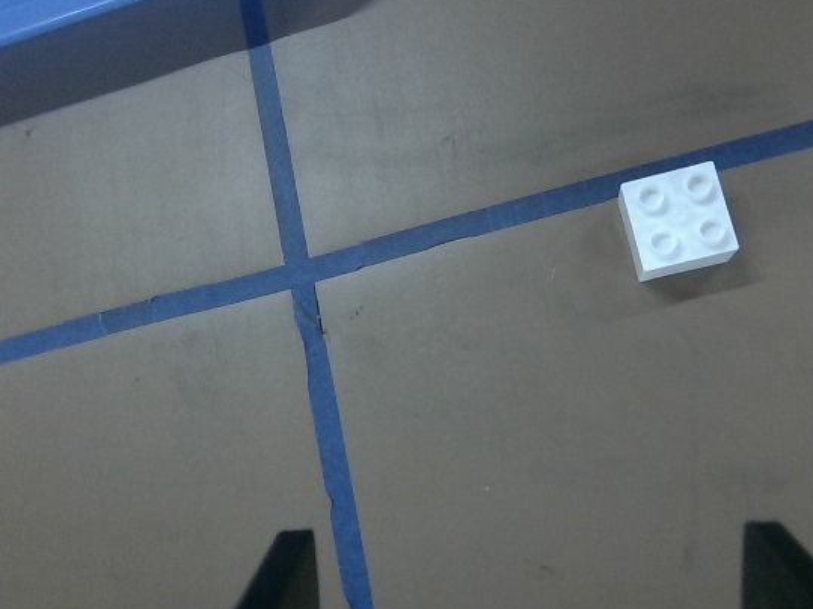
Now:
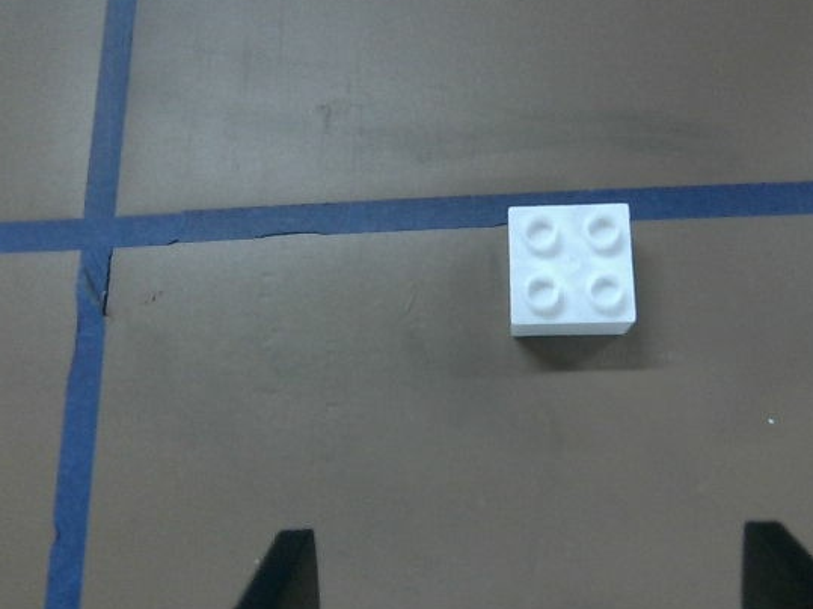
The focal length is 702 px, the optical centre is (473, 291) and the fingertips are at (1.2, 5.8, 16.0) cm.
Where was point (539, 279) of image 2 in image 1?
[658, 233]
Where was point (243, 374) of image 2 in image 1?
[440, 355]
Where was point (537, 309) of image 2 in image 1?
[662, 256]
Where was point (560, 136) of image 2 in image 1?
[641, 119]
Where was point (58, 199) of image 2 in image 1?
[261, 254]
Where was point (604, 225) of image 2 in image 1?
[698, 181]
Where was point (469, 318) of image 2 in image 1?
[603, 276]
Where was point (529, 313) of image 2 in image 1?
[656, 260]
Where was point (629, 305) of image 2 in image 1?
[731, 237]
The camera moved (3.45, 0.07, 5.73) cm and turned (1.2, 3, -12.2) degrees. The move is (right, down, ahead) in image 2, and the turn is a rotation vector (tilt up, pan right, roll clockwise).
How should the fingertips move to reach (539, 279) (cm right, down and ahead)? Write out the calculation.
Same point in image 1: (658, 233)
Lens distortion: small
Corrected for the turn = (658, 233) rotated by (-1.2, -3, 12.2) degrees = (626, 284)
Shift in x = 626 − 539 = 87 px
Pixels from centre = 626 − 473 = 153 px
Depth = (focal length × move right − pixels from centre × move ahead) ÷ shift = (702 × 3.45 − 153 × 5.73) ÷ 87 = (2421.9 − 876.69) ÷ 87 = 1545.21 ÷ 87 = 17.8 cm
Right of the camera = (x − centre x) × depth ÷ focal length = (539 − 473) × 17.8 ÷ 702 = 1.7 cm
Down from the camera = (y − centre y) × depth ÷ focal length = (279 − 291) × 17.8 ÷ 702 = -0.3 cm
From the fingertips = (right, down, depth) − fingertips = (1.7, -0.3, 17.8) − (1.2, 5.8, 16.0) = (0.5, -6.1, 1.8) cm
Between the fingers? no
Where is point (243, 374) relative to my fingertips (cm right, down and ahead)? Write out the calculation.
Same point in image 1: (440, 355)
Lens distortion: small
Corrected for the turn = (440, 355) rotated by (-1.2, -3, 12.2) degrees = (389, 358)
Shift in x = 389 − 243 = 146 px
Pixels from centre = 389 − 473 = -84 px
Depth = (focal length × move right − pixels from centre × move ahead) ÷ shift = (702 × 3.45 − (-84) × 5.73) ÷ 146 = (2421.9 − (-481.32)) ÷ 146 = 2903.22 ÷ 146 = 19.9 cm
Right of the camera = (x − centre x) × depth ÷ focal length = (243 − 473) × 19.9 ÷ 702 = -6.5 cm
Down from the camera = (y − centre y) × depth ÷ focal length = (374 − 291) × 19.9 ÷ 702 = 2.4 cm
From the fingertips = (right, down, depth) − fingertips = (-6.5, 2.4, 19.9) − (1.2, 5.8, 16.0) = (-7.7, -3.4, 3.9) cm
Between the fingers? no
